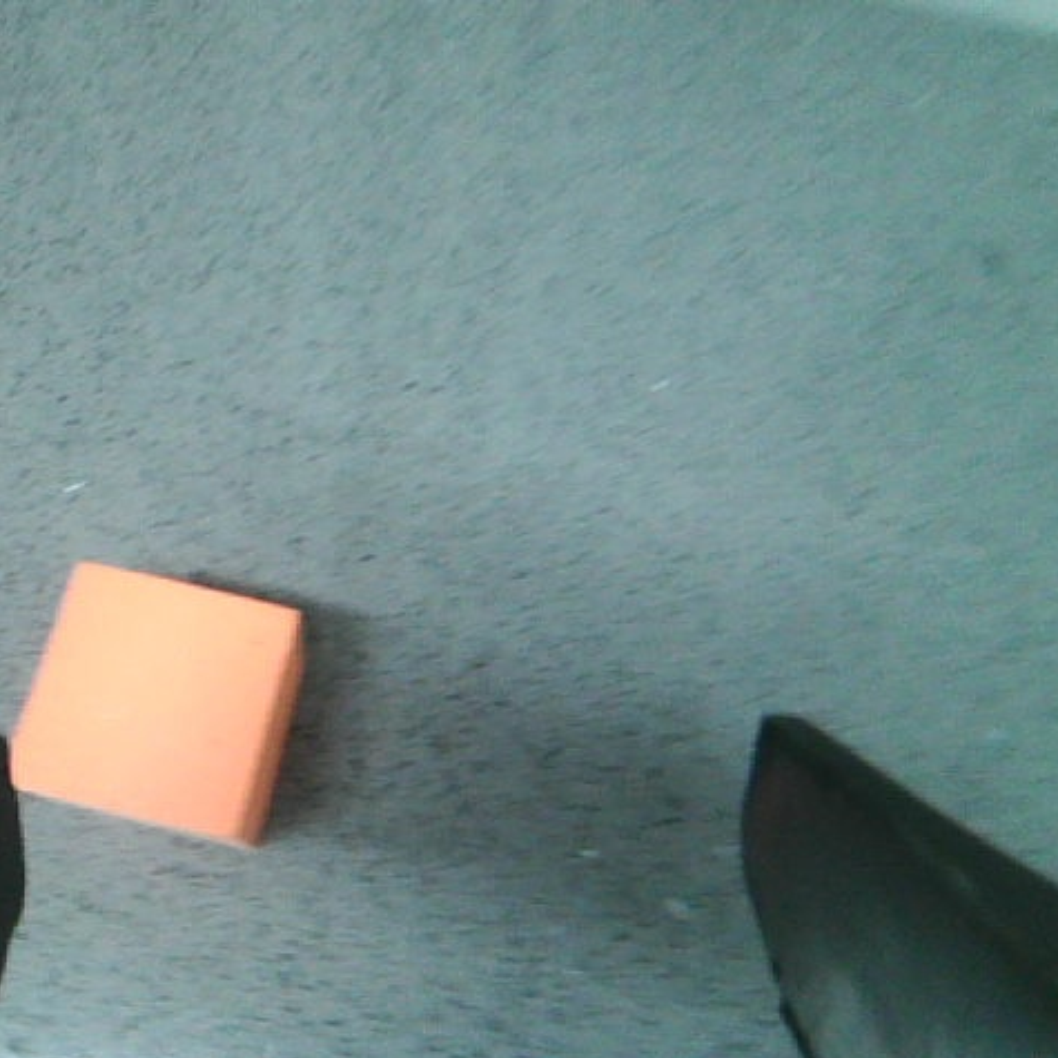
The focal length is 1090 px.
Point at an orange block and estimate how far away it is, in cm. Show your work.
Position in the image: (159, 702)
Opposite edges: (129, 819), (188, 583)
Size in pixels = √((188 - 129)² + (819 - 583)²) = 243 px
Actual size ≈ 6.1 cm
Distance = focal length × actual size / size in pixels = 1090 × 6.1 / 243 = 27.4 cm
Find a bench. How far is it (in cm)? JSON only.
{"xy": [609, 399], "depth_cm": 38.2}
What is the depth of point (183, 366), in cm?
37.7
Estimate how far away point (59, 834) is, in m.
0.324
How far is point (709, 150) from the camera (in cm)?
41.9
